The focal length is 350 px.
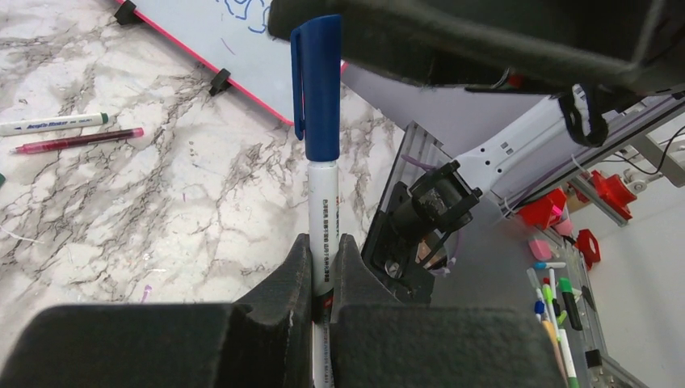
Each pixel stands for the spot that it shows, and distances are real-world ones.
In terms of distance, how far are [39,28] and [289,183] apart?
0.35m

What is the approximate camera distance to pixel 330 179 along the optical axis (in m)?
0.11

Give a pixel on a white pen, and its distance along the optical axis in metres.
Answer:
(323, 206), 0.114 metres

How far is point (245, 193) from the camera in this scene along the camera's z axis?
0.45 m

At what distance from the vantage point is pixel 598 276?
249.6 centimetres

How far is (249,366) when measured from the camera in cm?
4.1

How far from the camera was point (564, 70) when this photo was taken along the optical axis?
0.09m

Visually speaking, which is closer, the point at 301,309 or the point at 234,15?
the point at 301,309

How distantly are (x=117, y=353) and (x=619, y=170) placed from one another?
5.310 feet

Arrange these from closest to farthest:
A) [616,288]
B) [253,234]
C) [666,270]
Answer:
1. [253,234]
2. [666,270]
3. [616,288]

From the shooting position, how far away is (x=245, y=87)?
515 mm

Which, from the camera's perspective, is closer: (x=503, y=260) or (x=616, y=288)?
(x=503, y=260)

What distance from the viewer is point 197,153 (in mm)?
446

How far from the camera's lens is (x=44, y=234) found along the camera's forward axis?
31.1cm

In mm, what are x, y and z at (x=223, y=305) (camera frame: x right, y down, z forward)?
(-12, 11, 35)

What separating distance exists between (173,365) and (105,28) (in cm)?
59.5

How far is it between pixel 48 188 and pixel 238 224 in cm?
18.5

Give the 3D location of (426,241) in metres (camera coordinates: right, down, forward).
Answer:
(0.134, 0.072, 0.584)
